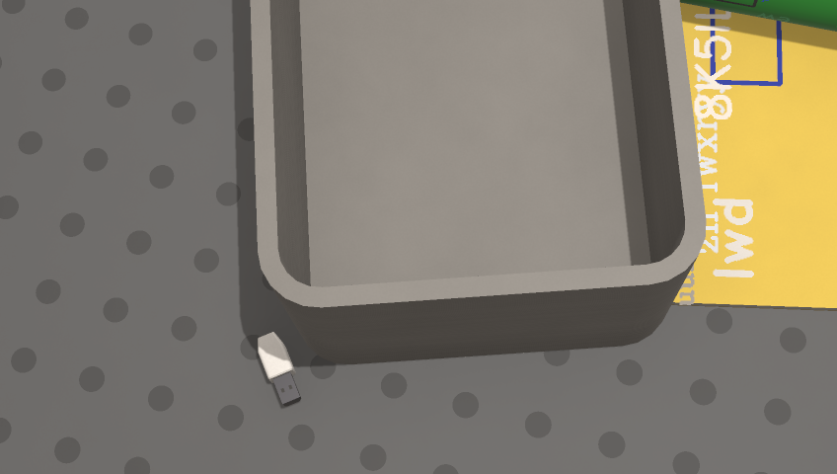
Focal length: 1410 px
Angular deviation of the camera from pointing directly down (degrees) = 16
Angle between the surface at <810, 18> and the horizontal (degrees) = 89
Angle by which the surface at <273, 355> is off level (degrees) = 0
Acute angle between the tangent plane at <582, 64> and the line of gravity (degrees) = 90
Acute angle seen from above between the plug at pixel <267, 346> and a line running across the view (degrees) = 67
